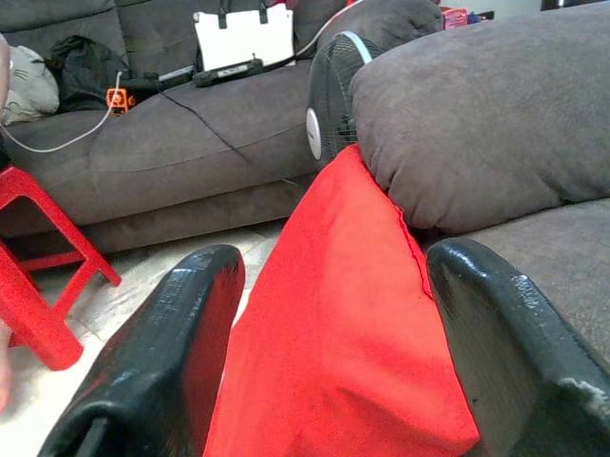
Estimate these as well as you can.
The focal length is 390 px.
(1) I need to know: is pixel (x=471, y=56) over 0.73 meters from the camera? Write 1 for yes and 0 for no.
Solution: 0
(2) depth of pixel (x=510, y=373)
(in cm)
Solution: About 7 centimeters
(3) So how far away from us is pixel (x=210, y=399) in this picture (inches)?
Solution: About 3 inches
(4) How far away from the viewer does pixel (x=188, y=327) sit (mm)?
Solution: About 64 millimeters
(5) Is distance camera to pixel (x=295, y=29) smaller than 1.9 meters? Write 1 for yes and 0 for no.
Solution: 1
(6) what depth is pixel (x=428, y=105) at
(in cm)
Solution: About 36 centimeters
